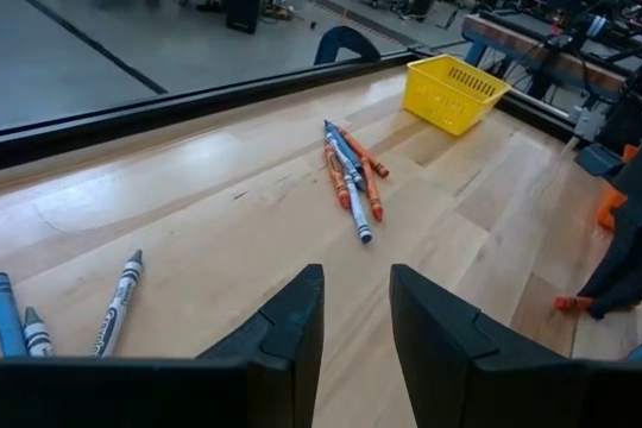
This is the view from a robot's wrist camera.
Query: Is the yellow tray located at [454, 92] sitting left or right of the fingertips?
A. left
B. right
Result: B
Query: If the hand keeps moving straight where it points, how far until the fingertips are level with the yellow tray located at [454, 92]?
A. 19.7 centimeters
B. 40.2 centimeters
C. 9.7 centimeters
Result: B
